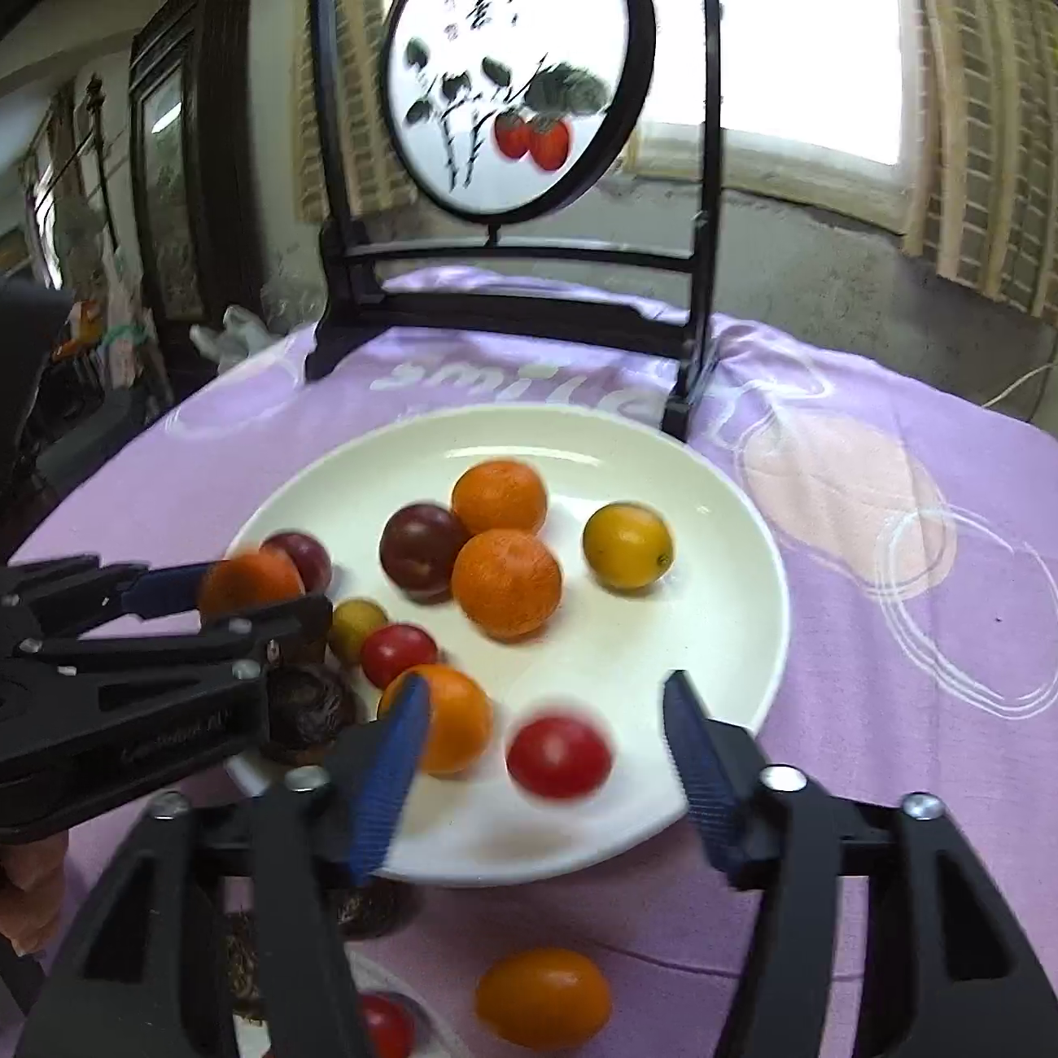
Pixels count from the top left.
Q1. In image coordinates where y increases downward, which object has the bigger y value: the red cherry tomato at pixel (561,758) or the bright orange at pixel (506,582)?
A1. the red cherry tomato

Q2. If the image is read out row by row starting from the top, is the bright orange at pixel (506,582) reached after the red cherry tomato at pixel (561,758)?
A2. no

